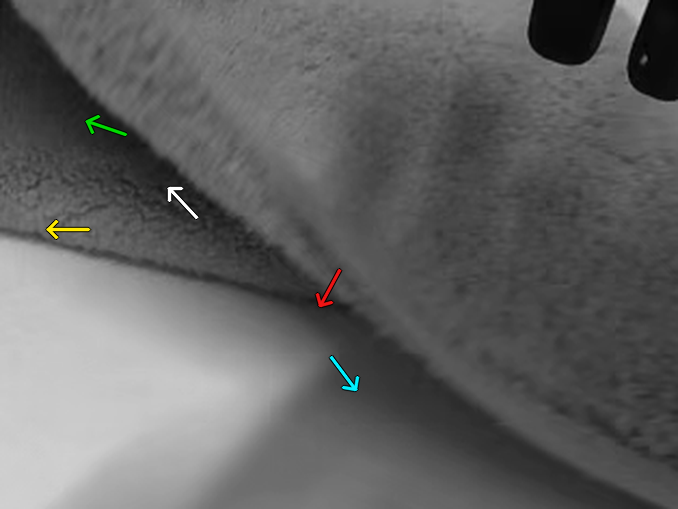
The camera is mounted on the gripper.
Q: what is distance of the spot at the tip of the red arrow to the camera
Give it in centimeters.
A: 22.1 cm
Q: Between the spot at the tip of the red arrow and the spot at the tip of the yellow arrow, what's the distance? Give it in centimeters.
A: 7.6 cm
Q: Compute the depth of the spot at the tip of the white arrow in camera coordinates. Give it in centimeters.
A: 22.9 cm
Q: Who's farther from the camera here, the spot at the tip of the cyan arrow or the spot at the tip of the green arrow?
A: The spot at the tip of the green arrow
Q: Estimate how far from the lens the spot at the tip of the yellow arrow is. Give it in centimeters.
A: 22.7 cm
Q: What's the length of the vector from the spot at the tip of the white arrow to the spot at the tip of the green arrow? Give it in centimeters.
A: 3.0 cm
